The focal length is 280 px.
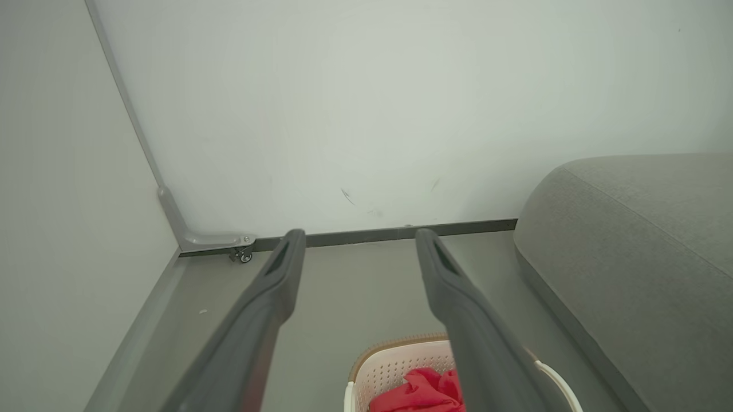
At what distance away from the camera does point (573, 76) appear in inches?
28.29

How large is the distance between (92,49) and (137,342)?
0.629 metres

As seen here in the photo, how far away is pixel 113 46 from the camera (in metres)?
0.581

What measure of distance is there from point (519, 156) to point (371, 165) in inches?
17.38

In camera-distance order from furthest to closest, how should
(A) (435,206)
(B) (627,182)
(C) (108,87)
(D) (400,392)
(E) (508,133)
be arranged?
(A) (435,206)
(E) (508,133)
(C) (108,87)
(B) (627,182)
(D) (400,392)

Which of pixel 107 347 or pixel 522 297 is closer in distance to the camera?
pixel 107 347

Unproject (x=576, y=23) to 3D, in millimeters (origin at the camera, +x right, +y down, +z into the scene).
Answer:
(509, -422, 650)

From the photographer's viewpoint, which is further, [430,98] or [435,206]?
[435,206]

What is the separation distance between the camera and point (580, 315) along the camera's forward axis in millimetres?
518

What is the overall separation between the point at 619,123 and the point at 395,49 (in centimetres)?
71.6

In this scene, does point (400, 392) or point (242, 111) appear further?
point (242, 111)

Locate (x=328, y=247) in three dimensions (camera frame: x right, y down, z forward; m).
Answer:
(-0.115, 0.156, 0.894)

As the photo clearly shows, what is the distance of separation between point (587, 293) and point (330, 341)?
51.9cm

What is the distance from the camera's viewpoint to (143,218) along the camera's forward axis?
65.3 cm

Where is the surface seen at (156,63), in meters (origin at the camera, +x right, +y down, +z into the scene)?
(-0.465, -0.300, 0.609)

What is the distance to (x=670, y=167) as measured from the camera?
0.509 meters

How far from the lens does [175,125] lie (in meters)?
0.678

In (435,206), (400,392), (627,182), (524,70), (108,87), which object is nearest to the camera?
(400,392)

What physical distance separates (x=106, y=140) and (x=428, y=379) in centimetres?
76.7

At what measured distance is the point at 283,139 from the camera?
28.66 inches

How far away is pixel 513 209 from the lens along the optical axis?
0.935 meters

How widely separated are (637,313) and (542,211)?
0.263m

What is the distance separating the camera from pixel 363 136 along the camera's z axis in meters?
0.747
